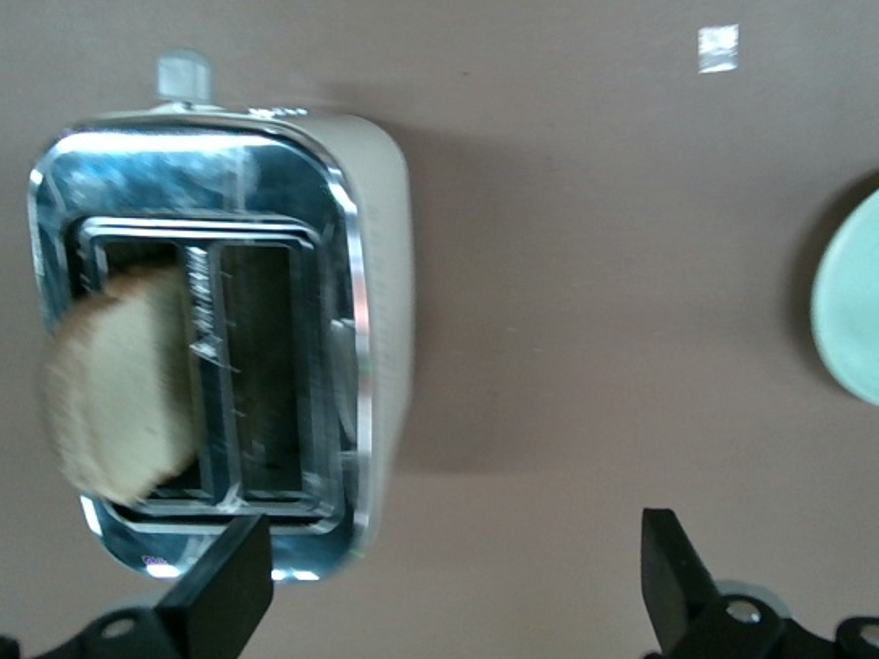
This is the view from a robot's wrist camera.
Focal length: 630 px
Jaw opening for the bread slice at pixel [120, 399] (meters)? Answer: 0.07 m
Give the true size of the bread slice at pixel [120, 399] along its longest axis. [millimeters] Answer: 103 mm
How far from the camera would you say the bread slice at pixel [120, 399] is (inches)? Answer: 11 in
